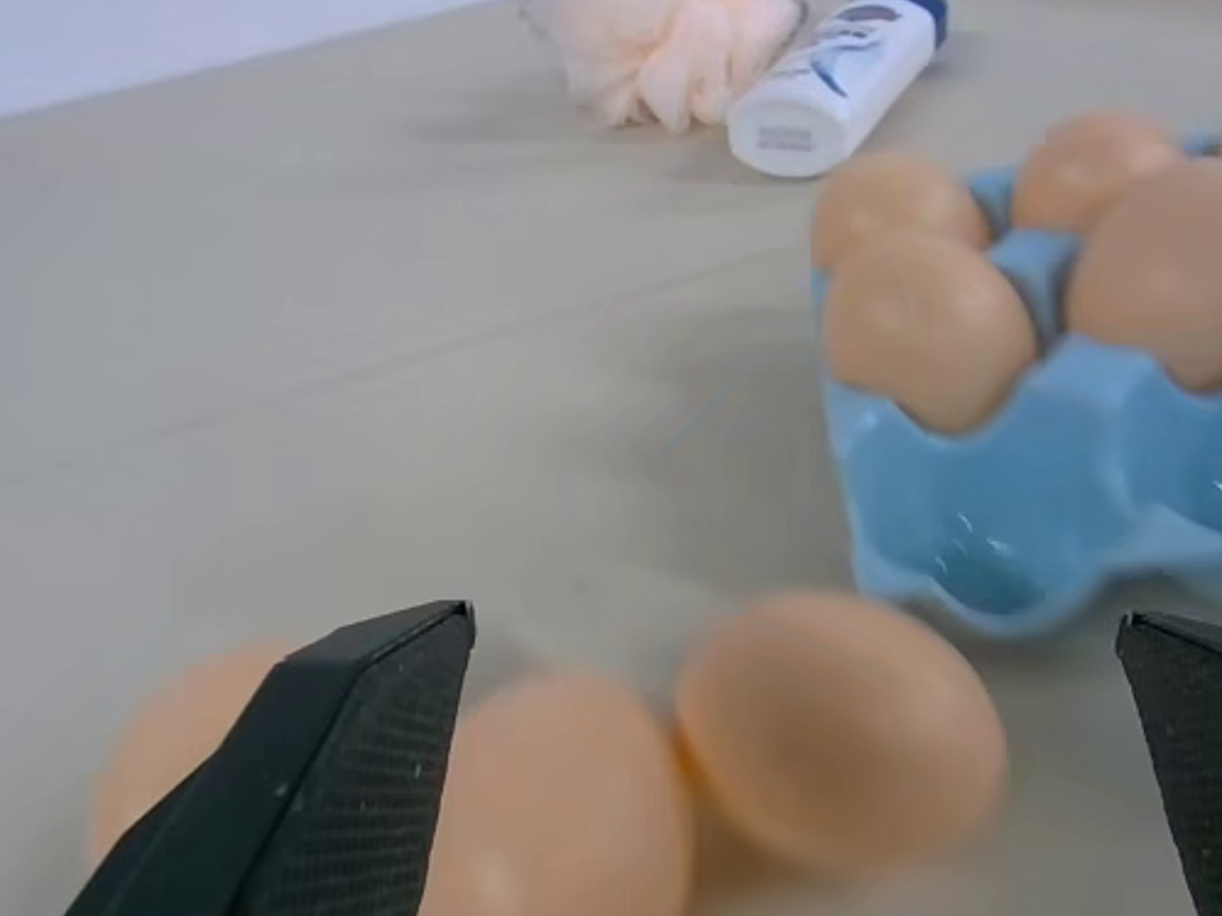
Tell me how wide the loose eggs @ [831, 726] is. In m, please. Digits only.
0.043
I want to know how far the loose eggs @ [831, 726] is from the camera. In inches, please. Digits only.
5.3
